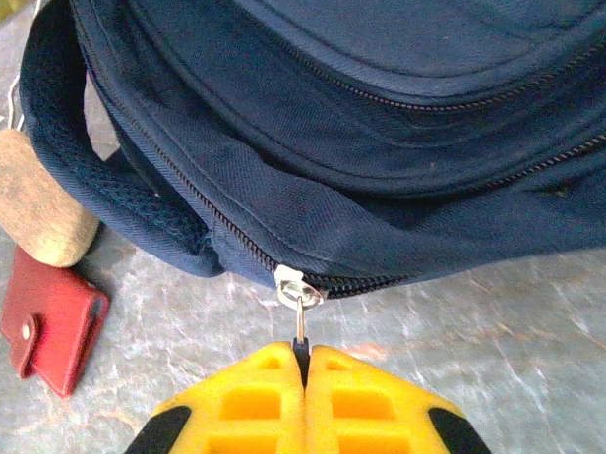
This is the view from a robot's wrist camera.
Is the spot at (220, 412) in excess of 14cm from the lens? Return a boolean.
false
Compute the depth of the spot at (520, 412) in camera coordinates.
14.0cm or so.
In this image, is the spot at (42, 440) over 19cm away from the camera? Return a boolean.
true
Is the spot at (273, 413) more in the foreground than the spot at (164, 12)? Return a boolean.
true
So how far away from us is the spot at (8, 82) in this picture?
About 39.8cm from the camera.
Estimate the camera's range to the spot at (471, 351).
Depth: 15.1cm.
